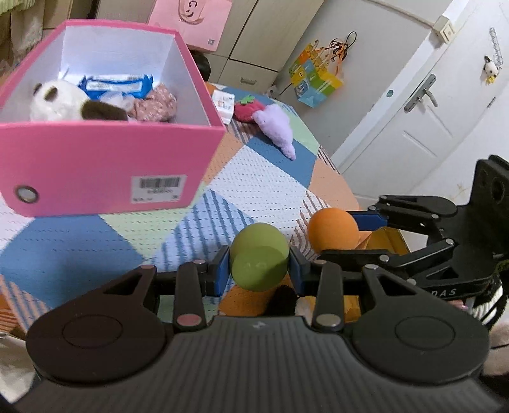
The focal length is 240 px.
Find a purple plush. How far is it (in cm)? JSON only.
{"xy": [277, 125], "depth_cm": 37.7}
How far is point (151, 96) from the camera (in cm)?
26.8
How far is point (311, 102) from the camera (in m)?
0.995
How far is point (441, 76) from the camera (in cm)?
69.1
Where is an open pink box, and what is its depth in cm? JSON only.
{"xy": [95, 165], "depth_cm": 14.5}
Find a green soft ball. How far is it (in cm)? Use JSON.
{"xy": [259, 256], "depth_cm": 13.5}
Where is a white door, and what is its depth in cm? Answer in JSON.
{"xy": [414, 121], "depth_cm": 89.8}
